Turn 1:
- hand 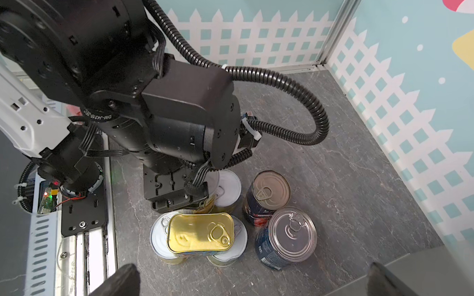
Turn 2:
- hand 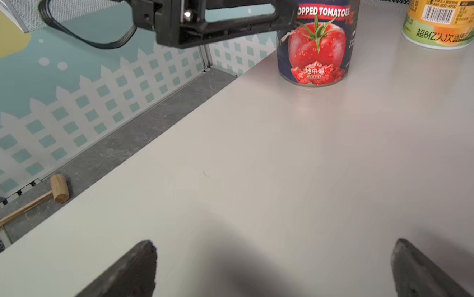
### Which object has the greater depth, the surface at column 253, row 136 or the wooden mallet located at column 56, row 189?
the wooden mallet located at column 56, row 189

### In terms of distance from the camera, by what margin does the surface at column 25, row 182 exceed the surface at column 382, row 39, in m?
roughly 0.523 meters

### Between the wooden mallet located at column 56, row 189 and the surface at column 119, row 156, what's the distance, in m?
roughly 0.142 meters

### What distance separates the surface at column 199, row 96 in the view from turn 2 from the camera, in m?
roughly 0.863 meters

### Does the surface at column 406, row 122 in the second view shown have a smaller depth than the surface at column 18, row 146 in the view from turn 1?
yes

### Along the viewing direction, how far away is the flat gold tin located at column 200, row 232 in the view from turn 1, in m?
roughly 0.366 meters

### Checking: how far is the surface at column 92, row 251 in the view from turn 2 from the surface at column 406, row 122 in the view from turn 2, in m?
roughly 0.217 meters

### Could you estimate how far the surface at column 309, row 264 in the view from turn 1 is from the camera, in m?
roughly 0.470 meters

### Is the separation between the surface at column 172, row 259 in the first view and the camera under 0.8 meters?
yes

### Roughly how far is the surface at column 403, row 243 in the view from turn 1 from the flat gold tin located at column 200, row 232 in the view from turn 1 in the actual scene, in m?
roughly 0.480 meters

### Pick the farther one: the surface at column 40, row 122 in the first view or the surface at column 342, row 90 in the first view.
the surface at column 342, row 90 in the first view

